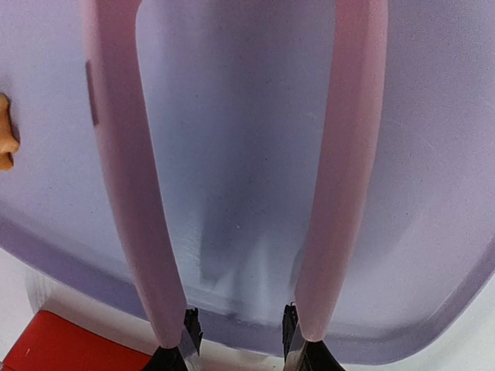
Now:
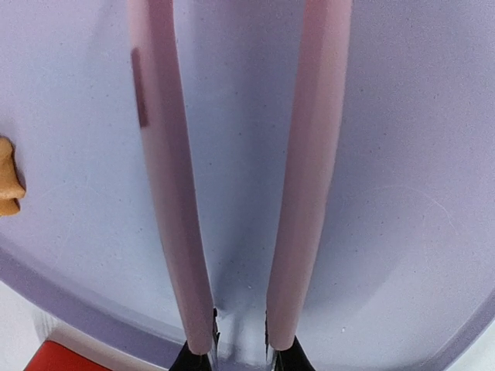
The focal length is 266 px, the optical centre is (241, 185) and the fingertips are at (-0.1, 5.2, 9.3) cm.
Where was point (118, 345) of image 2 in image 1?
[109, 301]
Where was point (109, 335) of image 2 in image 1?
[99, 291]
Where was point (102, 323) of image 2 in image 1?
[93, 279]
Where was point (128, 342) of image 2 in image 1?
[117, 297]
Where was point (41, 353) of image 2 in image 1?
[33, 325]
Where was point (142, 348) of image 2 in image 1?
[132, 304]
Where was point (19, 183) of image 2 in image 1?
[13, 135]
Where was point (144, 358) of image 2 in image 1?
[134, 313]
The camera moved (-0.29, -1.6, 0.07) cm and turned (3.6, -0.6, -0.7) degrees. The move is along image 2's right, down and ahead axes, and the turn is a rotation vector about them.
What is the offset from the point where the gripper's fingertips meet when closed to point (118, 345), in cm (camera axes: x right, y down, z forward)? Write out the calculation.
Same point in image 1: (109, 301)
Lens distortion: too large to triangulate
Depth by eye ≈ 9.9 cm
Right of the camera ≈ -5.7 cm
Down from the camera ≈ 7.4 cm
Offset = (right, down, depth) − fingertips = (-5.7, 7.4, 9.9) − (-0.1, 5.2, 9.3) = (-5.6, 2.2, 0.6) cm
Is that point where the fingertips would close? no
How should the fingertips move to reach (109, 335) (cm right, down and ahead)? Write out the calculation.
Same point in image 1: (99, 291)
Lens distortion: too large to triangulate
Depth by eye ≈ 10.1 cm
Right of the camera ≈ -6.2 cm
Down from the camera ≈ 7.0 cm
Offset = (right, down, depth) − fingertips = (-6.2, 7.0, 10.1) − (-0.1, 5.2, 9.3) = (-6.1, 1.8, 0.8) cm
Is that point where the fingertips would close? no
